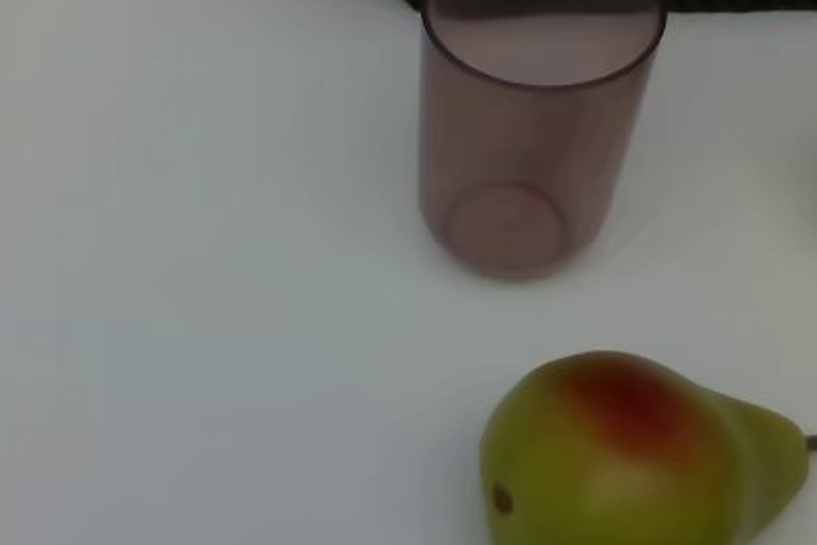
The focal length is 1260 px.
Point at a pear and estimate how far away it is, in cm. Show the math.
Location: (625, 485)
Edge pixels: (484, 433), (744, 544)
Size in the image = sqrt((744 - 484)^2 + (544 - 433)^2) = 283 px
Physical size: about 6.2 cm
Depth = focal length * physical size / size in the image = 1260 * 6.2 / 283 = 27.6 cm
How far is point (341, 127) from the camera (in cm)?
40.7
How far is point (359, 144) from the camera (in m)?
0.403
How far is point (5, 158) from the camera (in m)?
0.403
